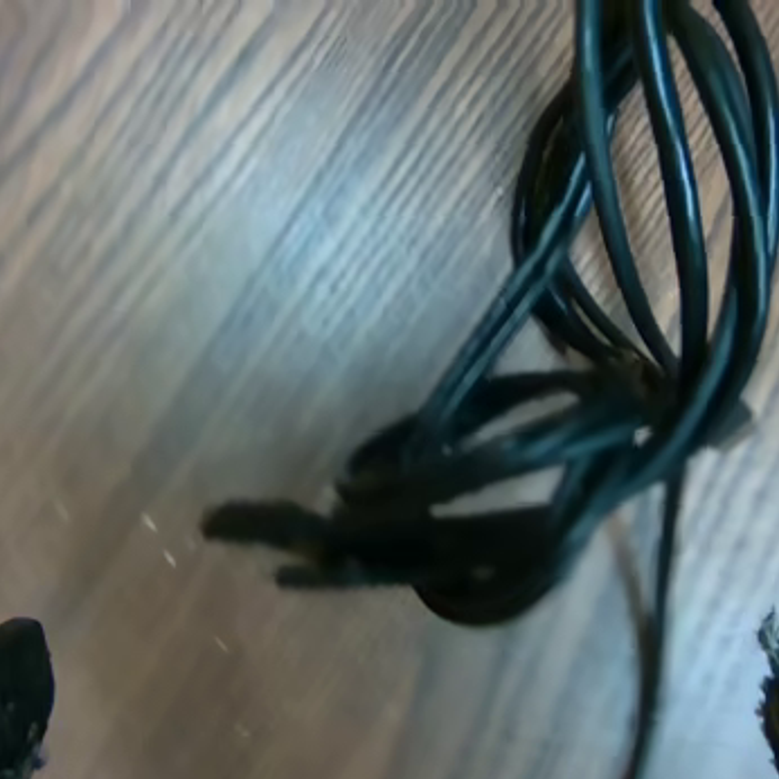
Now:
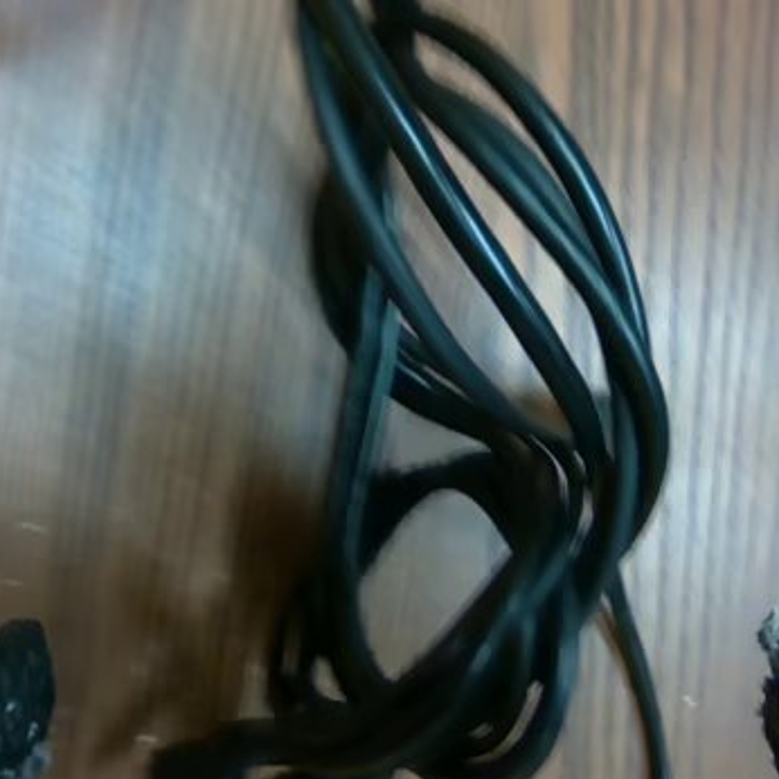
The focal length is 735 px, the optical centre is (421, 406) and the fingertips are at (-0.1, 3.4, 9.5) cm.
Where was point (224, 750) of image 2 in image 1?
[282, 519]
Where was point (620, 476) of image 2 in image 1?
[708, 362]
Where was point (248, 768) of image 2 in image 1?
[295, 537]
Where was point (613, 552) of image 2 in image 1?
[669, 447]
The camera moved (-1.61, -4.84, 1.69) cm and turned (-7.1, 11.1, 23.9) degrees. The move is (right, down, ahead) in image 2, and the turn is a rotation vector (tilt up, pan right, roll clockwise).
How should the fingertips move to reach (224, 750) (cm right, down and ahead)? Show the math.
Match in image 1: (282, 519)
Lens distortion: small
Corrected for the turn = (282, 519) rotated by (7.1, -11.1, -23.9) degrees = (177, 511)
Parallax in y = 511 - 750 = -239 px
Pixels from centre = 511 - 406 = 105 px
Depth = (focal length × move down - pixels from centre × move ahead) / parallax = (735 × (-4.84) - 105 × 1.69) / (-239) = (-3557.4 - 177.45) / (-239) = -3734.85 / (-239) = 15.6 cm
Right of the camera = (x - centre x) × depth / focal length = (224 - 421) × 15.6 / 735 = -4.2 cm
Down from the camera = (y - centre y) × depth / focal length = (750 - 406) × 15.6 / 735 = 7.3 cm
From the fingertips = (right, down, depth) - fingertips = (-4.2, 7.3, 15.6) - (-0.1, 3.4, 9.5) = (-4.1, 3.9, 6.1) cm
Is that point where the fingertips would close? no
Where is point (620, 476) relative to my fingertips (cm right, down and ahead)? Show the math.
Match in image 1: (708, 362)
Lens distortion: small
Corrected for the turn = (708, 362) rotated by (7.1, -11.1, -23.9) degrees = (503, 195)
Parallax in y = 195 - 476 = -281 px
Pixels from centre = 195 - 406 = -211 px
Depth = (focal length × move down - pixels from centre × move ahead) / parallax = (735 × (-4.84) - (-211) × 1.69) / (-281) = (-3557.4 - (-356.59)) / (-281) = -3200.81 / (-281) = 11.4 cm
Right of the camera = (x - centre x) × depth / focal length = (620 - 421) × 11.4 / 735 = 3.1 cm
Down from the camera = (y - centre y) × depth / focal length = (476 - 406) × 11.4 / 735 = 1.1 cm
From the fingertips = (right, down, depth) - fingertips = (3.1, 1.1, 11.4) - (-0.1, 3.4, 9.5) = (3.2, -2.3, 1.9) cm
Is that point where the fingertips would close? no
